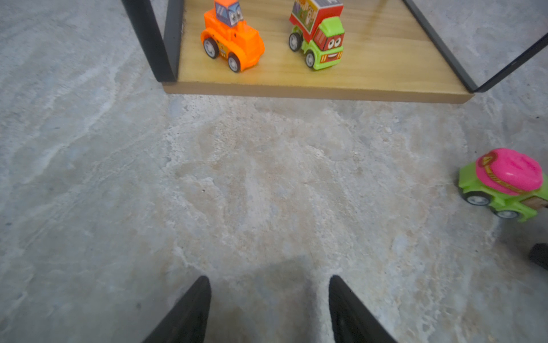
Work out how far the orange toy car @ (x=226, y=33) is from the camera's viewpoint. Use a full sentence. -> The orange toy car @ (x=226, y=33) has a depth from the camera of 138 mm.
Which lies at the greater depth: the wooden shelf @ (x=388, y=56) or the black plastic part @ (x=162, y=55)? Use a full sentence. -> Comparing how far the wooden shelf @ (x=388, y=56) and the black plastic part @ (x=162, y=55) are from the camera, the farther is the wooden shelf.
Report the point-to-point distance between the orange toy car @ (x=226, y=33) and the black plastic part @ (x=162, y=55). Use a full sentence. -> distance from the orange toy car @ (x=226, y=33) to the black plastic part @ (x=162, y=55) is roughly 48 mm
